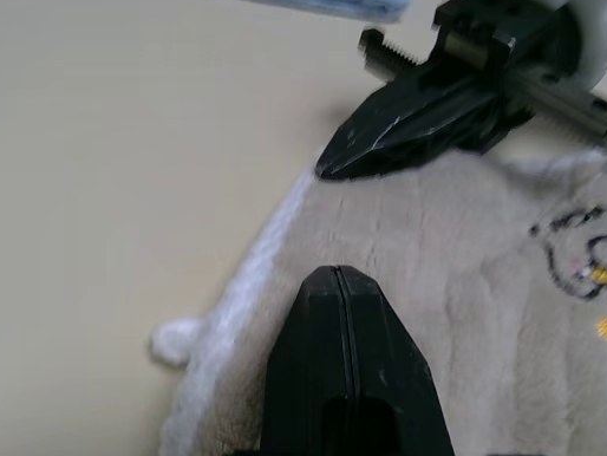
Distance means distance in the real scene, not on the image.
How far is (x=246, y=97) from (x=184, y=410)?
214 millimetres

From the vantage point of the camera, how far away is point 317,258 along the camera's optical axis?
0.15 meters

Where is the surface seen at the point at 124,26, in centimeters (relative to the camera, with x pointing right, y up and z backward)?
(-13.2, 14.8, -34.0)

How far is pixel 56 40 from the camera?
0.31m

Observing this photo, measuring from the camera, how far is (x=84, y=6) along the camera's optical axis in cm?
35.6

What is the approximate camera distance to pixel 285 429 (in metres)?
0.08

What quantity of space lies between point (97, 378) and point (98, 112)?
0.537ft

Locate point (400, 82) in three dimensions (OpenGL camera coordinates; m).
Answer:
(0.042, 0.064, -0.206)

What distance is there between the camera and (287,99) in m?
0.30

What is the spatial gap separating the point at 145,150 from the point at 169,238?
0.212 ft

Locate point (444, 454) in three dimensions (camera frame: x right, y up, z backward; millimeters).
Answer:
(21, -34, -71)

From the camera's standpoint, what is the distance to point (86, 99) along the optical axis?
0.883 ft

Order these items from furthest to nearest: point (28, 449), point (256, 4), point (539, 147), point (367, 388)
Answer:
point (256, 4) > point (539, 147) > point (28, 449) > point (367, 388)

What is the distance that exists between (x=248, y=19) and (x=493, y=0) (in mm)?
225

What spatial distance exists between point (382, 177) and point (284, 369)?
13.5 centimetres

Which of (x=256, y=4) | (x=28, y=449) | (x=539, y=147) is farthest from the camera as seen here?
(x=256, y=4)

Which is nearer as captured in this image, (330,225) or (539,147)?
(330,225)

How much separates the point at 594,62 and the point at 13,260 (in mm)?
269

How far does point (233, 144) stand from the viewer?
0.26 m

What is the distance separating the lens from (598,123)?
180mm

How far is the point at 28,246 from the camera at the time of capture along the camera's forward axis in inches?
7.50

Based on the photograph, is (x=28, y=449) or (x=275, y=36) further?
(x=275, y=36)

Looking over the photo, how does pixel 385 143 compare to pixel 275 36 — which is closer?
pixel 385 143
